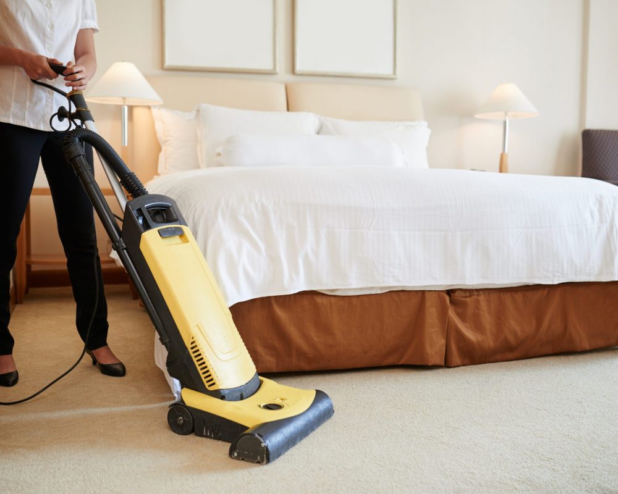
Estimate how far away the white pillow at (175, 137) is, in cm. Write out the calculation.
Edge pixels: (160, 107), (167, 174)
Real size: about 36.8 cm
Apparent size = sqrt((167 - 160)^2 + (174 - 107)^2) = 67 px
Focal length: about 630 px
Distance = focal length * real size / apparent size = 630 * 36.8 / 67 = 346.0 cm
